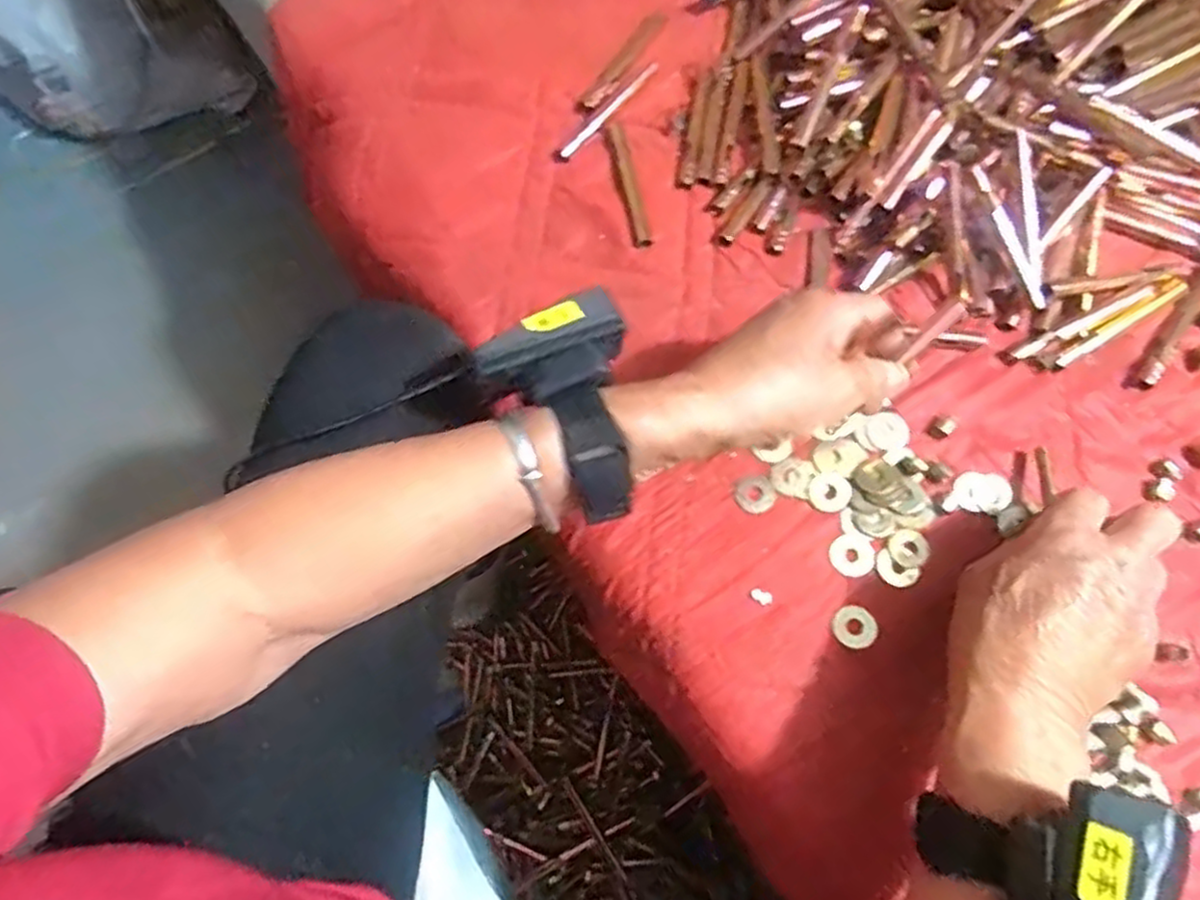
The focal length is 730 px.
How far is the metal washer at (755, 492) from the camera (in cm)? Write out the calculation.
Opposite edges: (733, 495), (777, 495)
Real size: about 2.4 cm
Apparent size = 777 - 733 = 44 px
Depth = focal length * real size / apparent size = 730 * 2.4 / 44 = 39.8 cm
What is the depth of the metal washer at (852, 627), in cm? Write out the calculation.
Opposite edges: (831, 627), (878, 627)
Real size: about 2.5 cm
Apparent size = 878 - 831 = 47 px
Depth = focal length * real size / apparent size = 730 * 2.5 / 47 = 38.8 cm
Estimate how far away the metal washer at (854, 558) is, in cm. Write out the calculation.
Opposite edges: (828, 555), (875, 555)
Real size: about 2.5 cm
Apparent size = 875 - 828 = 47 px
Depth = focal length * real size / apparent size = 730 * 2.5 / 47 = 38.8 cm
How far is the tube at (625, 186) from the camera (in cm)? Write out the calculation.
Opposite edges: (611, 124), (643, 247)
Real size: about 7.9 cm
Apparent size = sqrt((643 - 611)^2 + (247 - 124)^2) = 127 px
Depth = focal length * real size / apparent size = 730 * 7.9 / 127 = 45.4 cm
